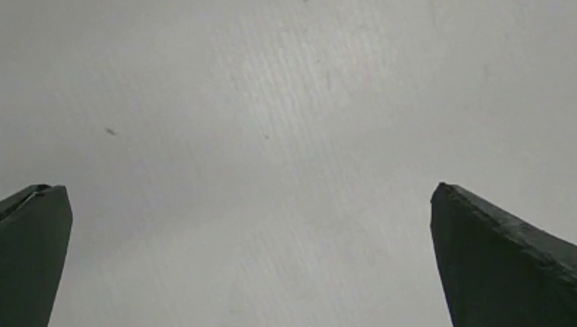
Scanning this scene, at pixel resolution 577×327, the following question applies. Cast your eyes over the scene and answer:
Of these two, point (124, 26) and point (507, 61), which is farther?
point (507, 61)

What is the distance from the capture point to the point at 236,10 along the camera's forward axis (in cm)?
34.8

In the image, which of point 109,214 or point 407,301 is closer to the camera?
point 109,214

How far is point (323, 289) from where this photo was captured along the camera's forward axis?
38.5 centimetres

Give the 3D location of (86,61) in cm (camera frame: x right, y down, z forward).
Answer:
(-11.1, -5.6, 33.6)

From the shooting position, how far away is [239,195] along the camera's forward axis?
1.198 feet

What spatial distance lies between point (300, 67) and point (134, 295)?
0.161m

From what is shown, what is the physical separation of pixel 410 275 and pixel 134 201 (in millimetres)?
172

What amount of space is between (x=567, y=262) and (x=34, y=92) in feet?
0.987

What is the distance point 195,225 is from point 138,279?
44 millimetres

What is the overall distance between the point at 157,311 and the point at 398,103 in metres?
0.185

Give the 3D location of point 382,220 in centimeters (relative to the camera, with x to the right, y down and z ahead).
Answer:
(5.6, 3.3, 38.5)

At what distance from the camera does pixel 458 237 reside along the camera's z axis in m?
0.134

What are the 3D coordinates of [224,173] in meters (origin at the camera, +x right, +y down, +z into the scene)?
(-0.037, 0.005, 0.361)

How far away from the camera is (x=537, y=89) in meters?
0.392

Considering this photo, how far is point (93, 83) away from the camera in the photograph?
1.112ft

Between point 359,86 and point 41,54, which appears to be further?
point 359,86

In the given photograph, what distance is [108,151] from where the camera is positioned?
34.7 centimetres

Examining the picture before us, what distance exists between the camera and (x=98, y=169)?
347 millimetres

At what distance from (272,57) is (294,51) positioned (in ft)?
0.043

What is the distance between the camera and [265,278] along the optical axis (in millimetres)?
376
